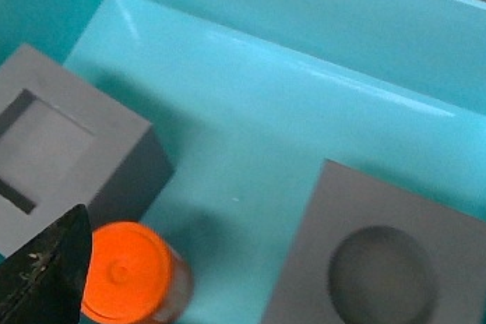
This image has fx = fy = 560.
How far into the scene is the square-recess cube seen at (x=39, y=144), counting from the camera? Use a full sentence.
The square-recess cube seen at (x=39, y=144) appears at a camera distance of 0.293m.
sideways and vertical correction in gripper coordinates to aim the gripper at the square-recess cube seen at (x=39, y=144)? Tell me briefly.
The gripper should go 0.126m left and 0.100m down.
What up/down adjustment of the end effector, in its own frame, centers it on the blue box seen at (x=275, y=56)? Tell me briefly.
It's 0.102m down in the gripper's frame.
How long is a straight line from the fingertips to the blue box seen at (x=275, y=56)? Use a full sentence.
Measured at the fingertips, my distance to the blue box seen at (x=275, y=56) is 0.292m.
